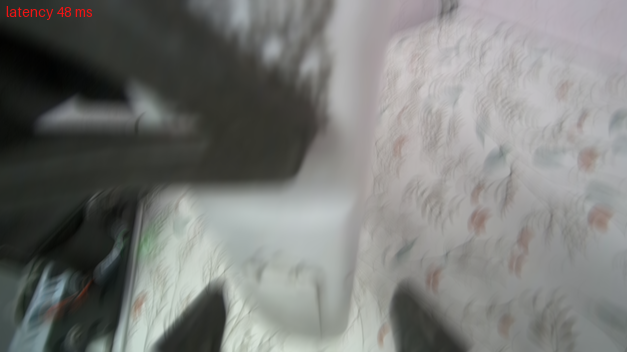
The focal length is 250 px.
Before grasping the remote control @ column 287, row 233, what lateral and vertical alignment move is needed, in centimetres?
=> 0.5 left and 4.2 up
